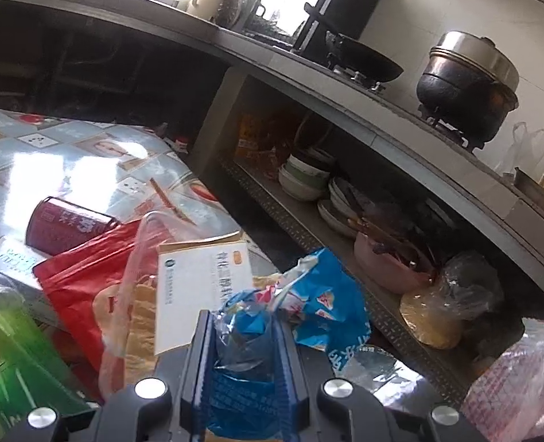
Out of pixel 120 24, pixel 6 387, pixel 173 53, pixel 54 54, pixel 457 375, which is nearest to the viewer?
pixel 6 387

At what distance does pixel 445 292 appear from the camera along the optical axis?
0.733 metres

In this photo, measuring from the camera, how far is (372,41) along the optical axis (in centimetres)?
137.0

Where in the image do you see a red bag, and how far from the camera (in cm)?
(88,276), 22.7 cm

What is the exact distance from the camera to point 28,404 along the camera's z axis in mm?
131

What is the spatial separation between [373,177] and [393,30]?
659 millimetres

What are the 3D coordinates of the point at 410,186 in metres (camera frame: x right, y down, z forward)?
(0.480, -0.121, 1.159)

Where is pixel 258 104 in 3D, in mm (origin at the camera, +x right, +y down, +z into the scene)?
(-44, -428, 1252)

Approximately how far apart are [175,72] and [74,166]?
1.183m

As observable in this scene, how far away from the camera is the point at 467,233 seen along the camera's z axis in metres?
0.990

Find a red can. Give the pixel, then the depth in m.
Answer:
(65, 221), 0.271 m

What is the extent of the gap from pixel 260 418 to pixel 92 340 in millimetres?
150

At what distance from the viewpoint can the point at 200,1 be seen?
1.460 meters

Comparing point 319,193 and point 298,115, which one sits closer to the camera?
point 319,193

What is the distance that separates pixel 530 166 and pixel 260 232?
108.3 cm

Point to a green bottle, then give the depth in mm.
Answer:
[2,339], 148 mm

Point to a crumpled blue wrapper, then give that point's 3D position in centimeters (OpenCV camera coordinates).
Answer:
(318,305), at (1.7, 2.9, 12.1)

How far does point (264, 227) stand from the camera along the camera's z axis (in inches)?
60.95

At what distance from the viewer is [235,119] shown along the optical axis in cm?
123.5

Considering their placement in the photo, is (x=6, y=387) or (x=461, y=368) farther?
(x=461, y=368)

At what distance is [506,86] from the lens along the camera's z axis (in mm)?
695
